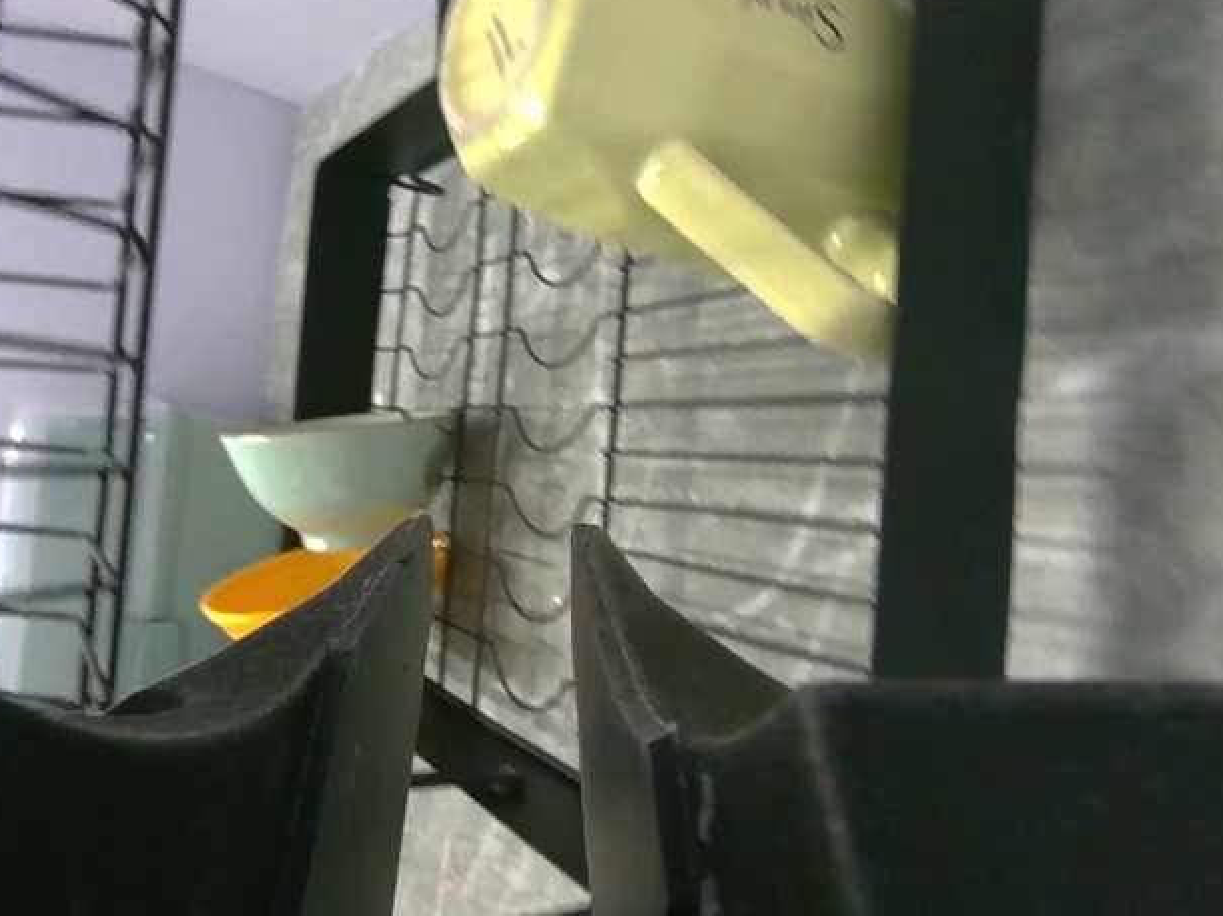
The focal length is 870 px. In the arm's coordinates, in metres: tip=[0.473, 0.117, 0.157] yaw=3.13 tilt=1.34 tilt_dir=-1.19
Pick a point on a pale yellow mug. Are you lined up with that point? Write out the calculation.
Pale yellow mug: pixel (672, 85)
Where the gripper would land, going straight down: (990, 576)
Error right in the image ≈ 0.016 m (measured parallel to the ground, though from here the point appears left of the landing spot)
Error up in the image ≈ 0.090 m
Image right, in the arm's axes = (cos(yaw), sin(yaw)) = (cos(3.13), sin(3.13)) = (-1.000, 0.012)
Image up, in the arm's axes = (-sin(yaw), cos(yaw)) = (-0.012, -1.000)
Move = error right × image right + error up × image up = 0.016 × (-1.000, 0.012) + 0.090 × (-0.012, -1.000) = (-0.017, -0.090) m
Target = tip + move = (0.473, 0.117) + (-0.017, -0.090) = (0.456, 0.027) m
Distance to move = √((-0.017)² + (-0.090)²) = 0.092 m
Lined up (within 0.02 m)? 0.092 ≥ 0.02, so no
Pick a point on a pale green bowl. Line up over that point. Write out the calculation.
Pale green bowl: pixel (341, 474)
Where the gripper would land, going straight down: (990, 576)
Error right in the image ≈ -0.247 m
Error up in the image ≈ 0.060 m
Image right, in the arm's axes = (cos(yaw), sin(yaw)) = (cos(3.13), sin(3.13)) = (-1.000, 0.012)
Image up, in the arm's axes = (-sin(yaw), cos(yaw)) = (-0.012, -1.000)
Move = error right × image right + error up × image up = -0.247 × (-1.000, 0.012) + 0.060 × (-0.012, -1.000) = (0.246, -0.063) m
Target = tip + move = (0.473, 0.117) + (0.246, -0.063) = (0.719, 0.054) m
Distance to move = √(0.246² + (-0.063)²) = 0.254 m
Lined up before moving (within 0.02 m)? 0.254 ≥ 0.02, so no
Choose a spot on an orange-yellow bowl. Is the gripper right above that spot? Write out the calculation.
Orange-yellow bowl: pixel (293, 576)
Where the gripper would land, going straight down: (990, 576)
Error right in the image ≈ -0.323 m
Error up in the image ≈ 0.019 m
Image right, in the arm's axes = (cos(yaw), sin(yaw)) = (cos(3.13), sin(3.13)) = (-1.000, 0.012)
Image up, in the arm's axes = (-sin(yaw), cos(yaw)) = (-0.012, -1.000)
Move = error right × image right + error up × image up = -0.323 × (-1.000, 0.012) + 0.019 × (-0.012, -1.000) = (0.323, -0.023) m
Target = tip + move = (0.473, 0.117) + (0.323, -0.023) = (0.796, 0.094) m
Distance to move = √(0.323² + (-0.023)²) = 0.324 m
Lined up (within 0.02 m)? 0.324 ≥ 0.02, so no
